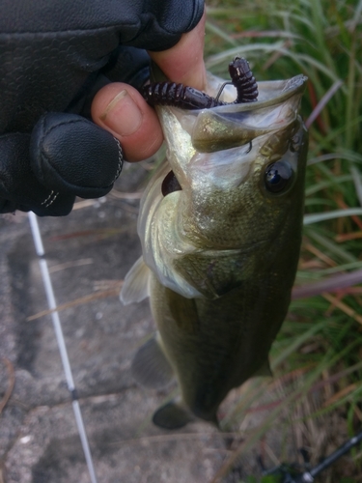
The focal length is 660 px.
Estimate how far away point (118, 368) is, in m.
0.396
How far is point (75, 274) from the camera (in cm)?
43.4
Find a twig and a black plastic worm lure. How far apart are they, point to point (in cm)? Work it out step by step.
Twig: at (78, 301), depth ≈ 37.3 cm
Black plastic worm lure: at (201, 98), depth ≈ 21.1 cm
Difference across the image ≈ 10.3 cm
Depth difference = 37.3 - 21.1 = 16.2 cm
Total distance = √(difference across the image² + depth difference²) = √(10.3² + 16.2²) = 19.2 cm
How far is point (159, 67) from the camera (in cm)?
23.0
